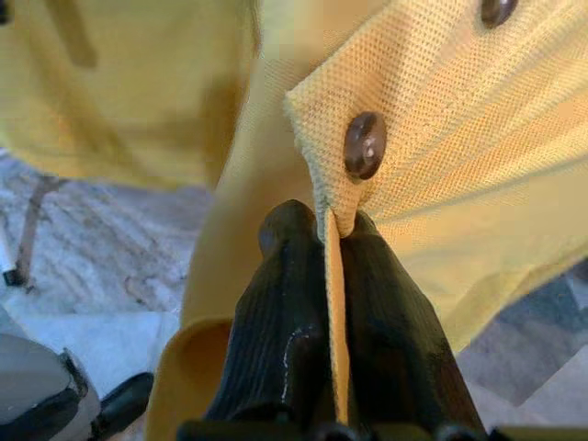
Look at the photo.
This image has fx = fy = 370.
The longest side of the brown button at pixel (365, 146) is approximately 1.2 cm.
